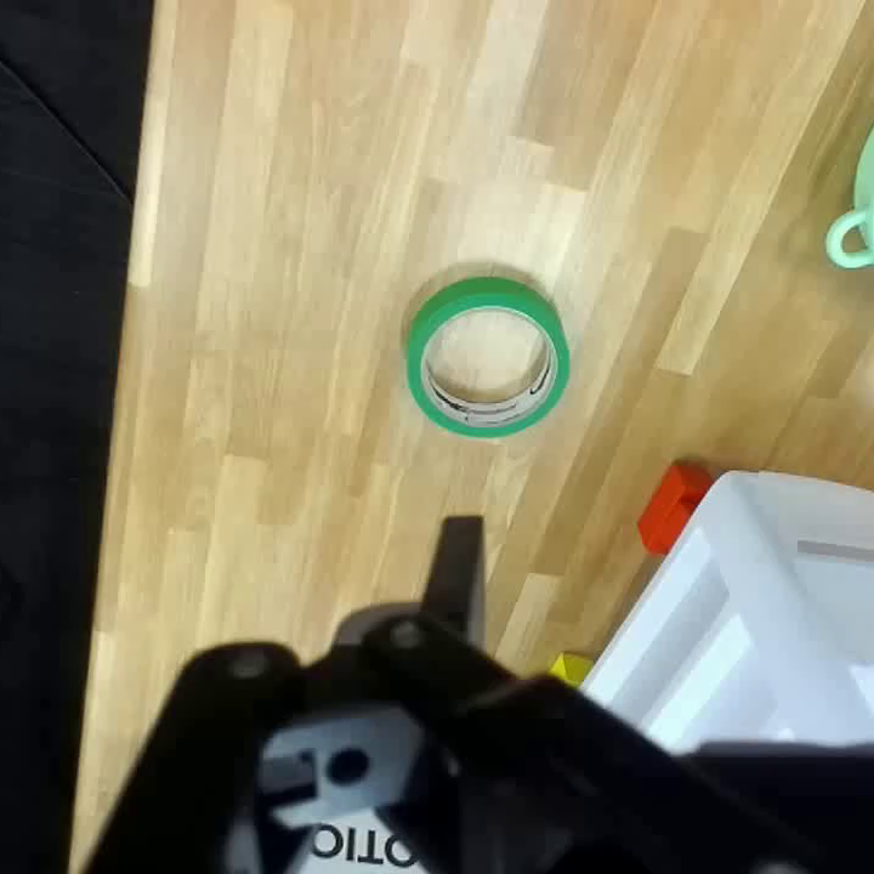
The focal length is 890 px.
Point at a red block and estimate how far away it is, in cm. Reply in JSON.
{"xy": [686, 481], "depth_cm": 62.5}
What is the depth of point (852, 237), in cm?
55.2
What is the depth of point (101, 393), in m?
1.38
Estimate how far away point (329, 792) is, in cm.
11.4
